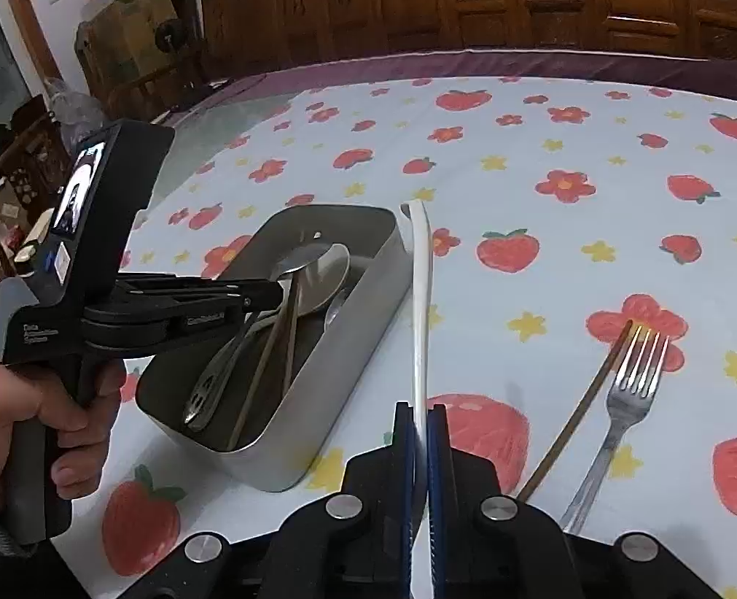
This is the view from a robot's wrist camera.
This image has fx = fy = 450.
Measured from the camera, pixel (x=499, y=395) is 10 inches away.
Of pixel (x=267, y=1) and pixel (x=687, y=136), the shallower in depth is pixel (x=687, y=136).
Pixel (x=258, y=149) has a depth from the camera of 26 inches.
Measured from the camera, pixel (x=404, y=420) is 4 inches away.
